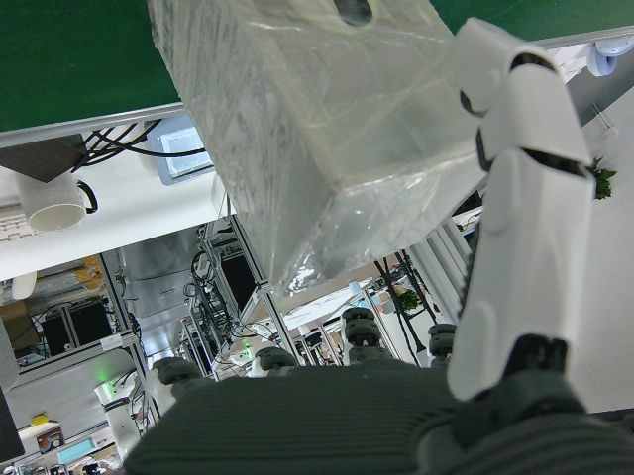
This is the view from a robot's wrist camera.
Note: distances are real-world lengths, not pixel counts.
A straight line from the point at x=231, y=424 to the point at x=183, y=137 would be 74.6 cm long.
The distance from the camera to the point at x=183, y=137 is 78.5 cm.
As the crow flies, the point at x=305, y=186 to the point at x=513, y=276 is 9.4 cm.
